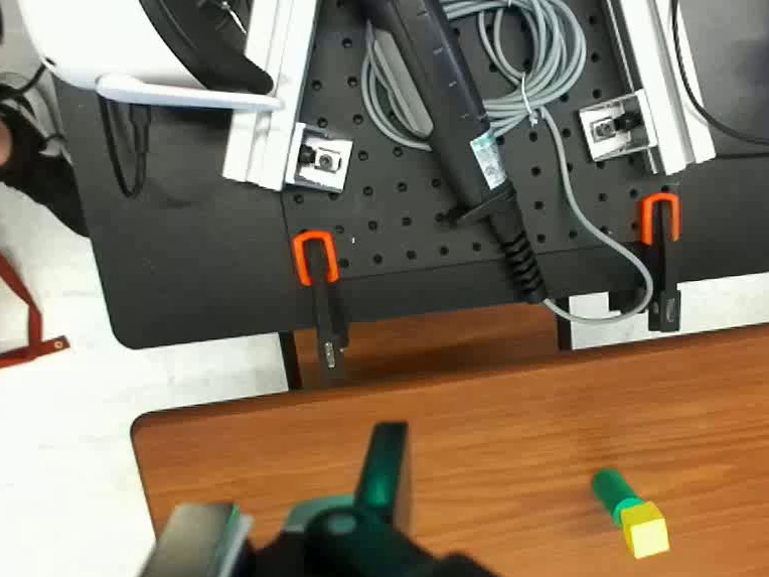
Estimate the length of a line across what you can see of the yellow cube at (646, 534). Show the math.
True span ≈ 4.2 cm
Edge pixels: (639, 504), (651, 555)
Span in pixels = √((651 - 639)² + (555 - 504)²) = 52 px
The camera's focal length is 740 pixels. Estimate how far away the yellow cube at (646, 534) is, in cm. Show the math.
Distance = focal length · true span / span in pixels = 740 · 4.2 / 52 = 59.8 cm
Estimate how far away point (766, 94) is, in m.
0.598
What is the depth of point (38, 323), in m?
1.302
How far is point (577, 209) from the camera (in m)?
0.587
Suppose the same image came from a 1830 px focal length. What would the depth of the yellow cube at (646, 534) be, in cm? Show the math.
Distance = focal length · true span / span in pixels = 1830 · 4.2 / 52 = 147.8 cm
